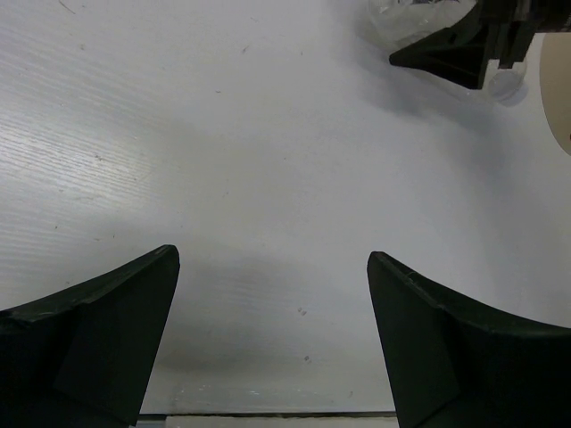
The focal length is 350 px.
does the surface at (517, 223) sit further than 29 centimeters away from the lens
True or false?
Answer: true
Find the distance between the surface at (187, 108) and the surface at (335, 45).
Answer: roughly 14.4 centimeters
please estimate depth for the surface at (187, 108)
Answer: roughly 24.5 centimeters
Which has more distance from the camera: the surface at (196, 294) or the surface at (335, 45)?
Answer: the surface at (335, 45)
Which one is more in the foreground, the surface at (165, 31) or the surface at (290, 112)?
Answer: the surface at (165, 31)
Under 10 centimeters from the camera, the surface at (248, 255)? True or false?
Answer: false
